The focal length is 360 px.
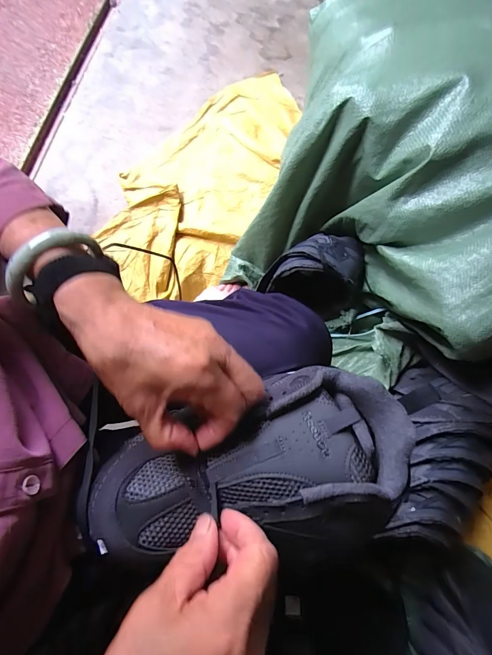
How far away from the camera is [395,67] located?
0.544 meters

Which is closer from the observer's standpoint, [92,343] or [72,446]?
[92,343]

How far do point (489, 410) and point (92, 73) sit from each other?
1.274m

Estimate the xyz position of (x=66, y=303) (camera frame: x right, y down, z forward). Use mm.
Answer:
(-121, -17, 233)

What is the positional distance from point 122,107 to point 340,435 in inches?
42.55

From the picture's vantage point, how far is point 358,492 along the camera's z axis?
9.40 inches

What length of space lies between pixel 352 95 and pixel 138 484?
1.949 feet

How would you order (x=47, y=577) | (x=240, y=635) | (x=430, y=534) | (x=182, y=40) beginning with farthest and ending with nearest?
(x=182, y=40)
(x=430, y=534)
(x=47, y=577)
(x=240, y=635)

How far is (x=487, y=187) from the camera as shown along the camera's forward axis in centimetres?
51.0

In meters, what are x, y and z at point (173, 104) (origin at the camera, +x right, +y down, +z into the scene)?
(-0.208, -0.631, 0.974)

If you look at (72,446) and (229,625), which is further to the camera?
(72,446)

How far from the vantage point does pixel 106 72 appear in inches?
38.97

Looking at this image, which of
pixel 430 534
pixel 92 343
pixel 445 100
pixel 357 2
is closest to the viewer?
pixel 92 343

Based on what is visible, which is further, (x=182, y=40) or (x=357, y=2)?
(x=182, y=40)

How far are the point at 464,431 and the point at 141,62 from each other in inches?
47.55

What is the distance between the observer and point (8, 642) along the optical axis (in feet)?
0.828

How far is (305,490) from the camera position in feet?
0.812

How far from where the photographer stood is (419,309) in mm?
564

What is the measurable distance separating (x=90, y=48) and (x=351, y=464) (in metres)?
1.327

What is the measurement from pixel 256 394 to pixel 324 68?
691 mm

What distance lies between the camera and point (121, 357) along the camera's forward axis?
227mm

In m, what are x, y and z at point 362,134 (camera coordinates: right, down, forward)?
(0.178, -0.301, 0.555)

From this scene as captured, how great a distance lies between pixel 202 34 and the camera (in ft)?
3.433
